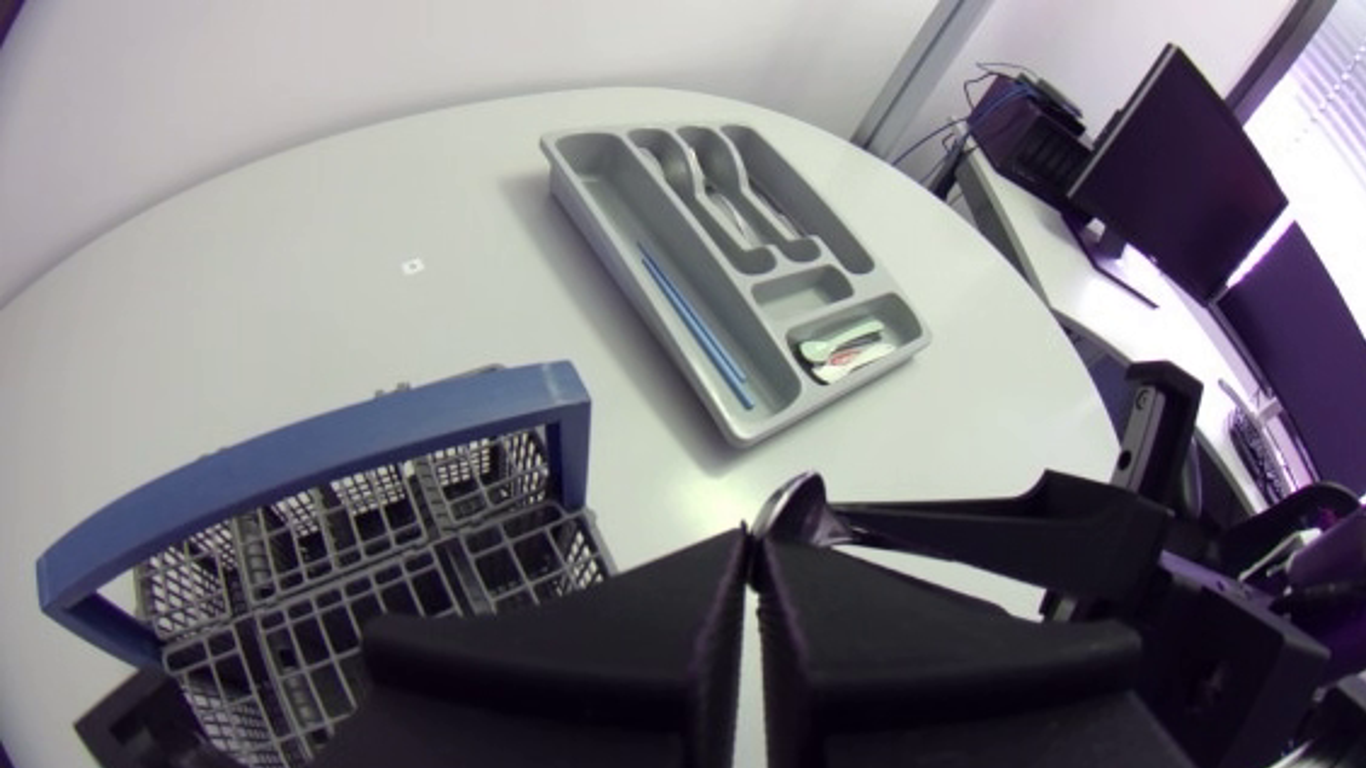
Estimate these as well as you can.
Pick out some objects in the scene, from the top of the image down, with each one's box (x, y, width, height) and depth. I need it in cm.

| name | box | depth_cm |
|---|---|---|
| black desktop computer | [974, 75, 118, 136] | 103.5 |
| gray cutlery tray | [540, 124, 390, 322] | 50.7 |

